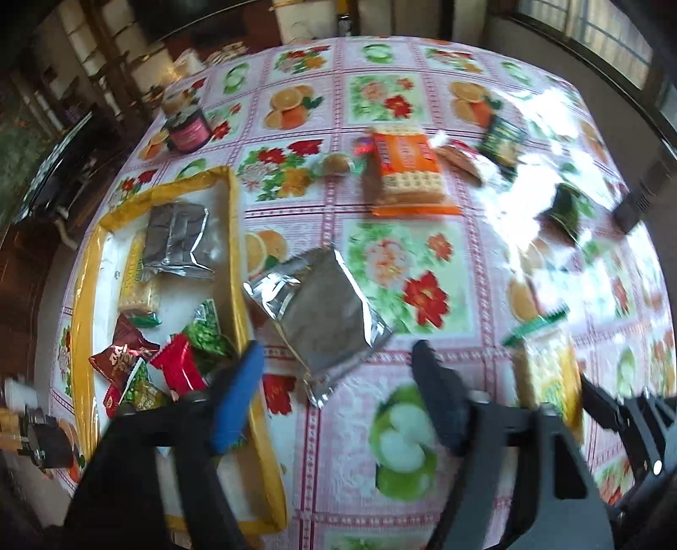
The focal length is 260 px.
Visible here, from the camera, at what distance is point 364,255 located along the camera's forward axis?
0.195 meters

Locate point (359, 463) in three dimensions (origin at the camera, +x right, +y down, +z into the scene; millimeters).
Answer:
(15, 118, 136)

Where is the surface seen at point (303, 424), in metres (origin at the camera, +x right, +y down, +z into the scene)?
(-0.021, 0.095, 0.150)

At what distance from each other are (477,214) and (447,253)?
0.054 meters

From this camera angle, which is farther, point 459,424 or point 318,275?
point 318,275

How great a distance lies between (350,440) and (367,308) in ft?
0.286

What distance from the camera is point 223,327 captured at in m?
0.182

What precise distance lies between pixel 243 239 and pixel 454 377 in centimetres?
18.7

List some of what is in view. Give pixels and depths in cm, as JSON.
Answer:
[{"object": "orange cracker pack", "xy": [406, 169], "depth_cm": 19.9}, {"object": "small wrapped sweet", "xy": [334, 163], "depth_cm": 21.5}, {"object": "silver foil packet", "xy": [322, 313], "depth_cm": 16.0}, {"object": "pink jar", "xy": [188, 129], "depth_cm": 25.5}, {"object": "yellow-rimmed tray", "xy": [235, 237], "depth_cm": 17.6}]

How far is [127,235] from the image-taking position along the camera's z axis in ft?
0.733

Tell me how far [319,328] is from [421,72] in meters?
0.355

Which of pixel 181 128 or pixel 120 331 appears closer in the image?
pixel 120 331

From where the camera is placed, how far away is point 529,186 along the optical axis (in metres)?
0.209

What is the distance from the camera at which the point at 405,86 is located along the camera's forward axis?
0.258 metres

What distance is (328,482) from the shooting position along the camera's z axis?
132 millimetres

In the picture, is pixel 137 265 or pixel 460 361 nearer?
pixel 460 361

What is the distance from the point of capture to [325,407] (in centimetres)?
15.4

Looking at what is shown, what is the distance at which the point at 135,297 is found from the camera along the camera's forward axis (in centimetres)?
18.1
